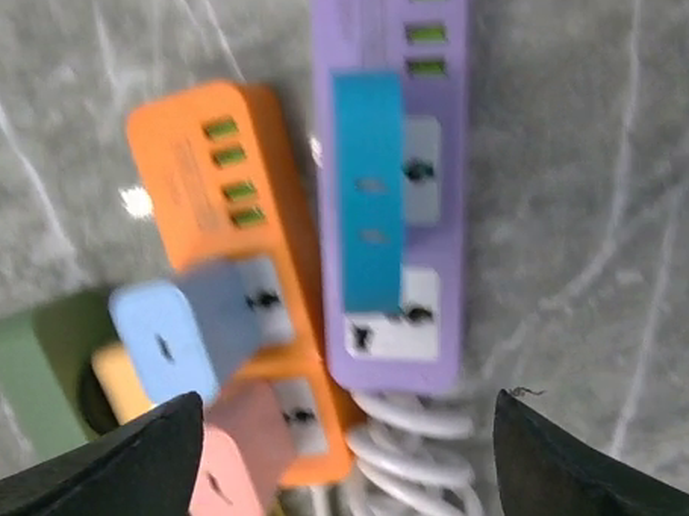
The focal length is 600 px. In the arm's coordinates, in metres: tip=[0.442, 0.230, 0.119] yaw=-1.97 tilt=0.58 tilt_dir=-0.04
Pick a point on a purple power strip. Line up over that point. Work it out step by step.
Purple power strip: at (376, 23)
Where the gripper would land: (397, 325)
Error right in the image ≈ -0.009 m
Error up in the image ≈ 0.097 m
Image right, in the arm's axes = (cos(yaw), sin(yaw)) = (cos(-1.97), sin(-1.97)) = (-0.389, -0.921)
Image up, in the arm's axes = (-sin(yaw), cos(yaw)) = (0.921, -0.389)
Move = error right × image right + error up × image up = -0.009 × (-0.389, -0.921) + 0.097 × (0.921, -0.389) = (0.093, -0.029) m
New position = tip + move = (0.442, 0.230) + (0.093, -0.029) = (0.535, 0.201) m
Distance to move = √(0.093² + (-0.029)²) = 0.097 m
Already lined up (within 0.02 m)? 0.097 ≥ 0.02, so no
